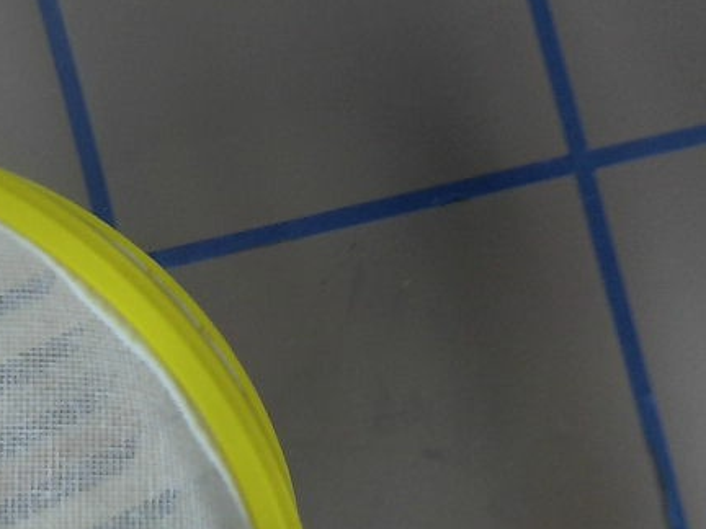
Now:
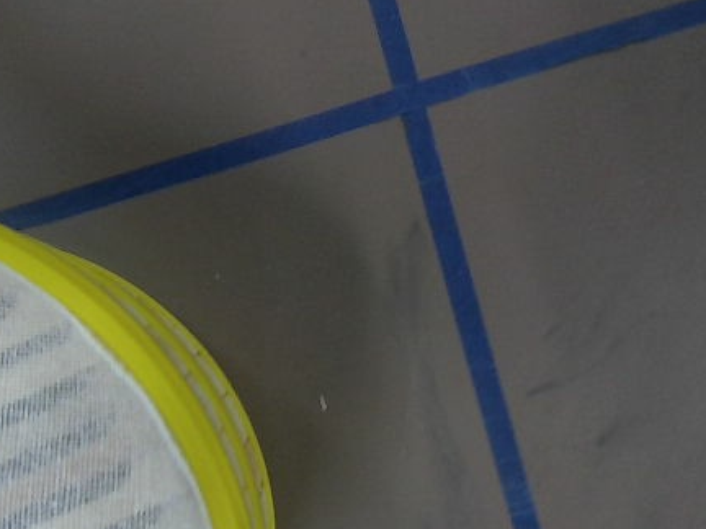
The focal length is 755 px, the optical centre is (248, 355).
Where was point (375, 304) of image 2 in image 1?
hidden
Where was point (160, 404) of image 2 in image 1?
moved
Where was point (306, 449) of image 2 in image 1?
out of view
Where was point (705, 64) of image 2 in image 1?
[328, 260]
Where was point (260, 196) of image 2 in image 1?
out of view
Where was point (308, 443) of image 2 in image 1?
out of view
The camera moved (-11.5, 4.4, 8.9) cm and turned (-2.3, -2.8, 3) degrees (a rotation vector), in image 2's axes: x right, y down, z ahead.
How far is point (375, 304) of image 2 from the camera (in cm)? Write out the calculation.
Match in image 1: hidden, so can't triangulate
Depth ≈ 28.5 cm
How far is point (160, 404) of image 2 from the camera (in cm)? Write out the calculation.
Match in image 1: it moved, so can't triangulate
Depth ≈ 16.7 cm
